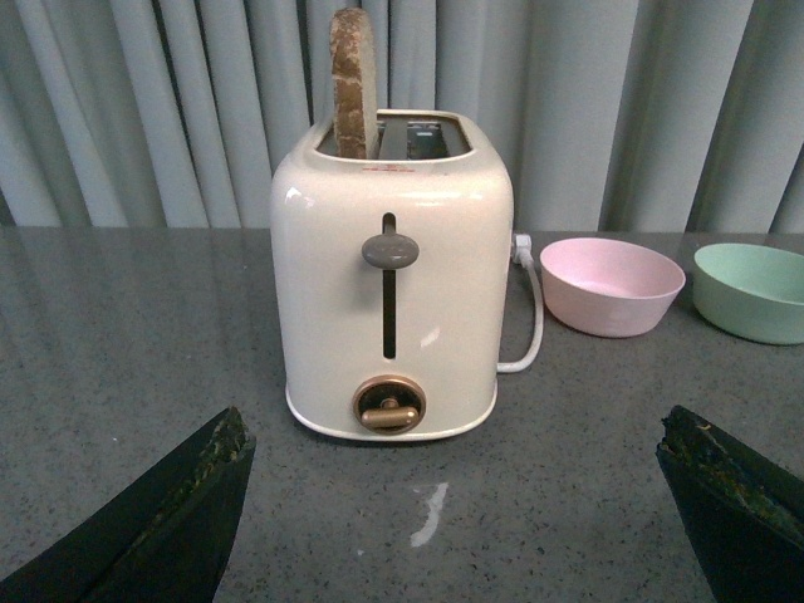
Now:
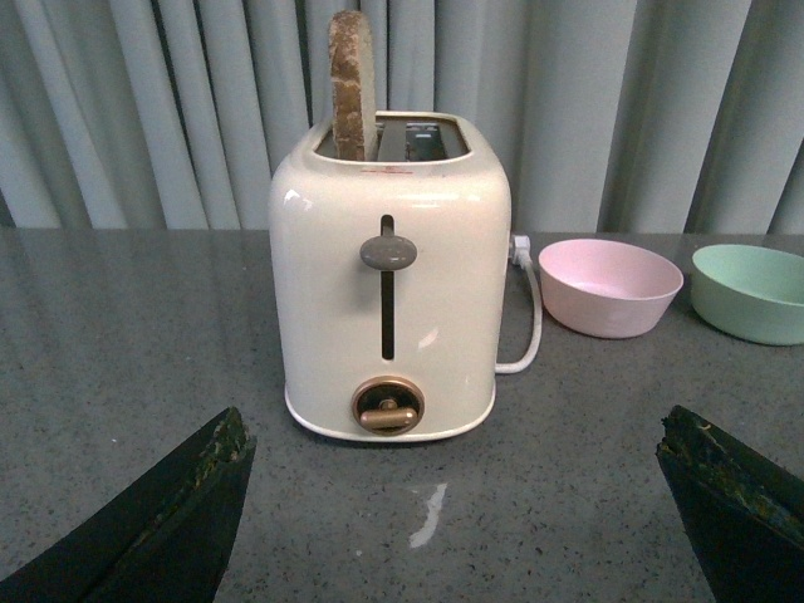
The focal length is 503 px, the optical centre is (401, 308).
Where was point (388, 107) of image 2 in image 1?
[390, 105]
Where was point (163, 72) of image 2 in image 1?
[164, 69]
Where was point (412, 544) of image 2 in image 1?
[413, 544]
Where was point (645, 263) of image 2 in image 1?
[646, 262]
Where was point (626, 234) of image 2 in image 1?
[627, 233]
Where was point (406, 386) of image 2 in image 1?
[407, 385]
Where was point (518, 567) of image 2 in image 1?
[520, 566]
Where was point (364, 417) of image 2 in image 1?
[366, 416]
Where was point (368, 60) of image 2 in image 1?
[370, 58]
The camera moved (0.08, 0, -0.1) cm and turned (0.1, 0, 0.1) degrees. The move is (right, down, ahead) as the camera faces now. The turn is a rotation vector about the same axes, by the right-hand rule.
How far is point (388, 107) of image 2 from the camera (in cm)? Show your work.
Match in image 1: (390, 105)
Lens distortion: small
Without the rotation = (390, 105) rotated by (-0.1, 0, -0.1) degrees = (390, 106)
Parallax in x = 390 - 388 = 2 px, too small to triangulate
Estimated depth ≈ 53.8 cm
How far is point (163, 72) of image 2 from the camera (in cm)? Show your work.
Match in image 1: (164, 69)
Lens distortion: small
Without the rotation = (164, 69) rotated by (-0.1, 0, -0.1) degrees = (164, 70)
Parallax in y = 70 - 72 = -2 px, too small to triangulate
Estimated depth ≈ 52.2 cm
